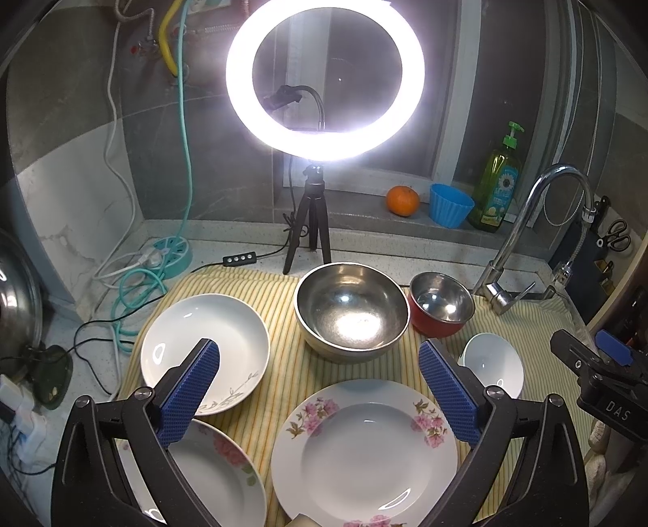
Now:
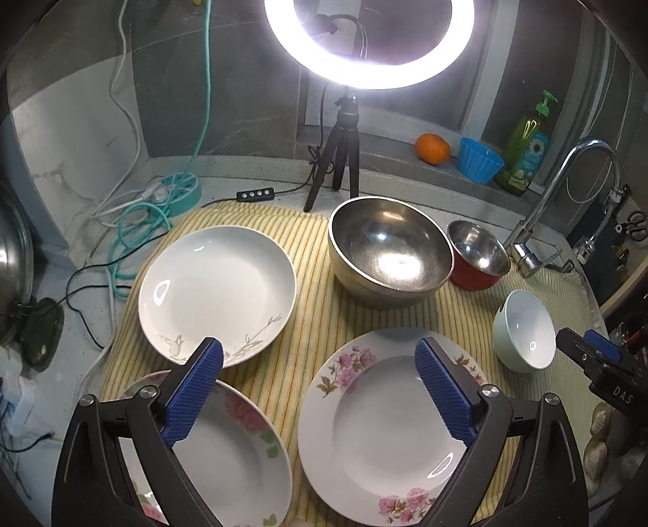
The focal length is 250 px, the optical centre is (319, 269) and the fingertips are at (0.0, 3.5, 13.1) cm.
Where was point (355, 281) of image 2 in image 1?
[316, 343]
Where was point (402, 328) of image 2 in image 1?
[365, 380]
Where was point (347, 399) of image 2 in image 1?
[313, 440]
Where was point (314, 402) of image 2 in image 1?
[284, 442]
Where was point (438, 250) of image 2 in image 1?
[398, 307]
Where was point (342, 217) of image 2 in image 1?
[308, 285]
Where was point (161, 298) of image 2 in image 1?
[159, 359]
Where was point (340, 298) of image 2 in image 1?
[310, 355]
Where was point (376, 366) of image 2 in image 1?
[339, 413]
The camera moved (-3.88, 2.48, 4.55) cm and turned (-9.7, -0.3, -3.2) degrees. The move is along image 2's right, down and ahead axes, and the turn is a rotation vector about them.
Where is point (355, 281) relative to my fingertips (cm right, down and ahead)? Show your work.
Same point in image 1: (316, 343)
Lens distortion: small
Corrected for the turn = (316, 343) rotated by (9.7, 0.3, 3.2) degrees = (315, 299)
Parallax in x = 315 - 355 = -40 px
Pixels from centre = 315 - 319 = -4 px
Depth = (focal length * move right - pixels from centre * move ahead) / parallax = (250 * (-3.88) - (-4) * 4.55) / (-40) = (-970 - (-18.2)) / (-40) = -951.8 / (-40) = 23.8 cm
Right of the camera = (x - centre x) * depth / focal length = (355 - 319) * 23.8 / 250 = 3.4 cm
Down from the camera = (y - centre y) * depth / focal length = (281 - 269) * 23.8 / 250 = 1.1 cm
From the fingertips = (right, down, depth) - fingertips = (3.4, 1.1, 23.8) - (0.0, 3.5, 13.1) = (3.4, -2.4, 10.7) cm
Would the fingertips close on that exact spot? no
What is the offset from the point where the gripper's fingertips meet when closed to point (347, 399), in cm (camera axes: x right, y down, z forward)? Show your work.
Same point in image 1: (313, 440)
Lens distortion: too large to triangulate
Depth: about 20.3 cm
Right of the camera: about 2.5 cm
Down from the camera: about 11.8 cm
From the fingertips = (right, down, depth) - fingertips = (2.5, 11.8, 20.3) - (0.0, 3.5, 13.1) = (2.5, 8.3, 7.2) cm
Would the fingertips close on that exact spot? no
